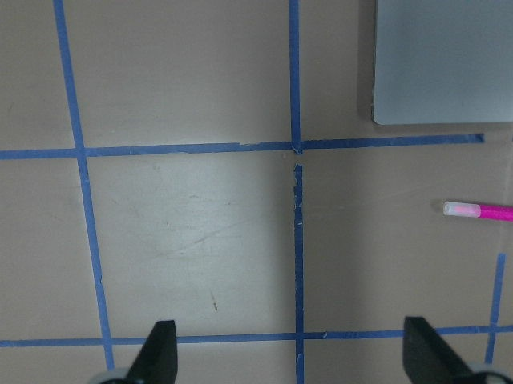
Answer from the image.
### The gripper should point straight at the pen at (478, 211). How far must it move in each in-plane direction in mm?
233 millimetres to the right; 7 millimetres up

### How far in front of the tool tip does the pen at (478, 211) sit along the gripper's pointing direction, ignoring sideways offset in mm?
264 millimetres

